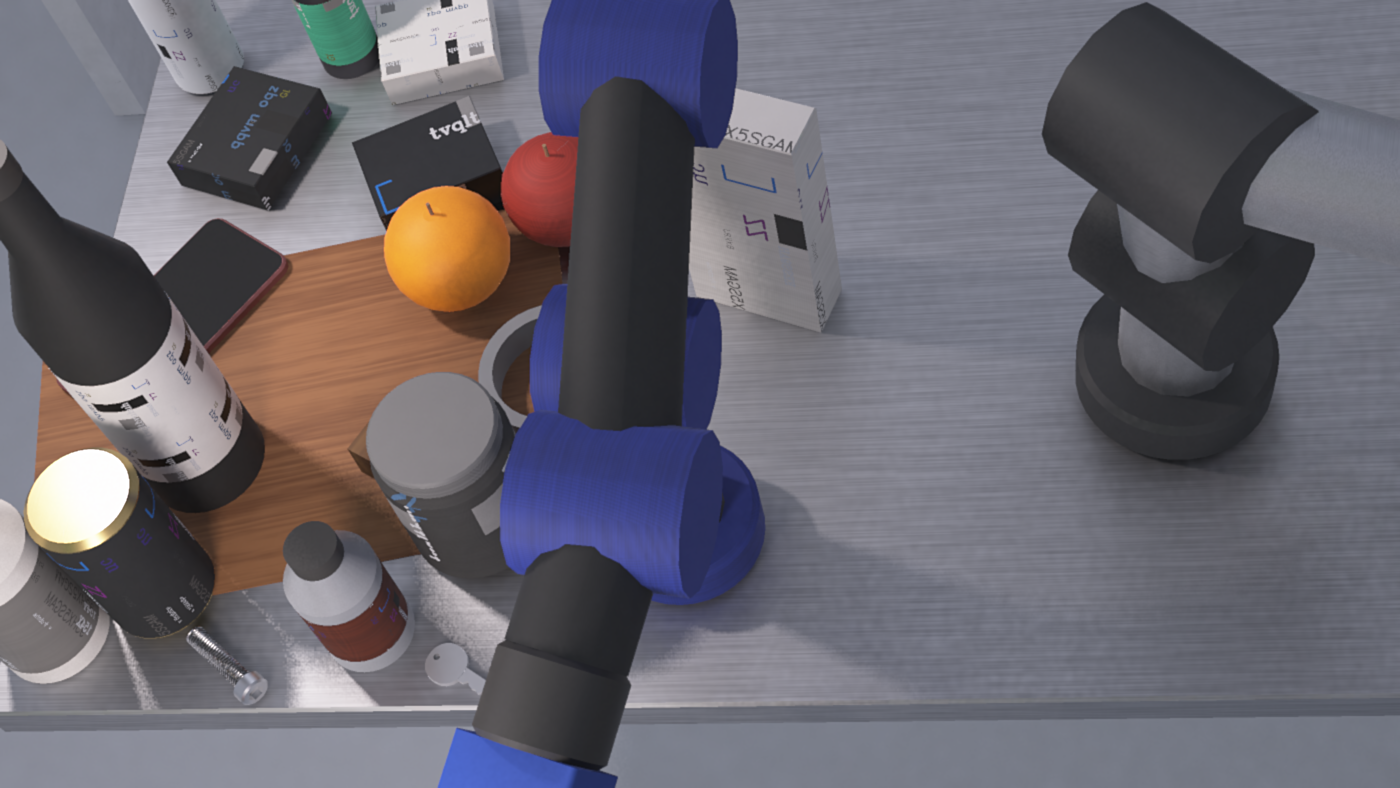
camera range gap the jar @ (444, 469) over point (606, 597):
22.6 cm.
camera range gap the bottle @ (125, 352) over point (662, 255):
17.7 cm.
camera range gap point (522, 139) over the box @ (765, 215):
20.6 cm.
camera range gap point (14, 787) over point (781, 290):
96.9 cm.
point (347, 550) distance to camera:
99.0 cm.
